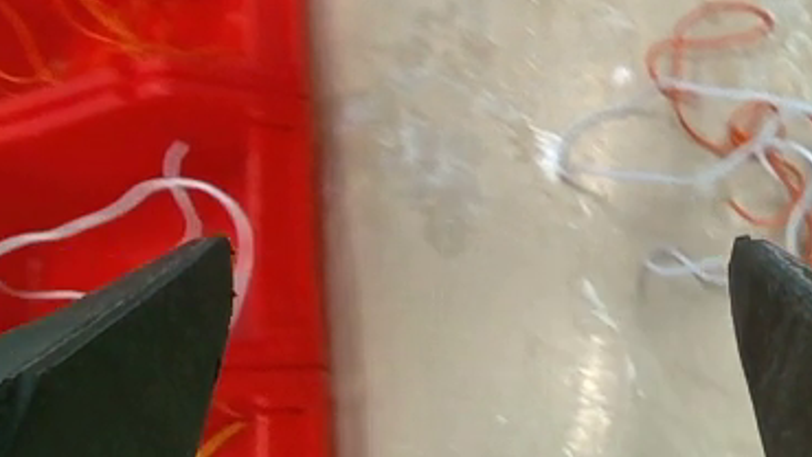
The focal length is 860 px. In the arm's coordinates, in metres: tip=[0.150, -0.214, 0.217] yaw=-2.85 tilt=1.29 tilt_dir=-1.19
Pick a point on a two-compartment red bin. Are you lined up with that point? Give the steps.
Two-compartment red bin: at (108, 104)
Spot straight below the gripper: (653, 401)
Offset right in the image ≈ -0.205 m
Offset up in the image ≈ 0.115 m
Image right, in the arm's axes = (cos(yaw), sin(yaw)) = (cos(-2.85), sin(-2.85)) = (-0.958, -0.287)
Image up, in the arm's axes = (-sin(yaw), cos(yaw)) = (0.287, -0.958)
Move = offset right × image right + offset up × image up = -0.205 × (-0.958, -0.287) + 0.115 × (0.287, -0.958) = (0.229, -0.051) m
Target = tip + move = (0.150, -0.214) + (0.229, -0.051) = (0.379, -0.265) m
Distance to move = √(0.229² + (-0.051)²) = 0.235 m
Lined up (within 0.02 m)? 0.235 ≥ 0.02, so no
